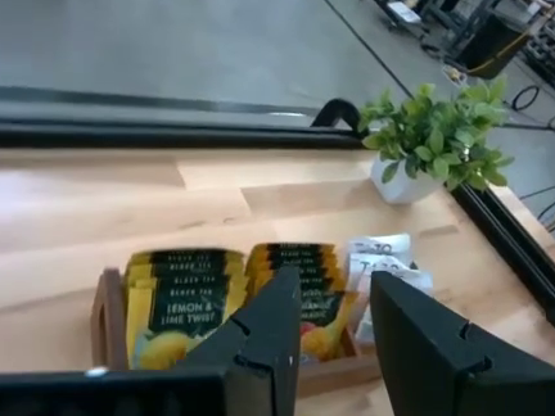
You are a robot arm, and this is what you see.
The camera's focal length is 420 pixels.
1. camera to the spot at column 239, row 362 distance pls
6cm
2. How far is the spot at column 456, row 108 from where the picture was taken?
42cm
3. Less than 600cm between the lens and the spot at column 473, row 54?
yes
4. Compute the depth of the spot at column 94, row 105 in camera coordinates.
175cm
5. Which is at a greater distance from the camera, the spot at column 108, row 358 or the spot at column 46, row 303?
the spot at column 46, row 303
6. How far does the camera sit from the spot at column 159, row 270?
23cm
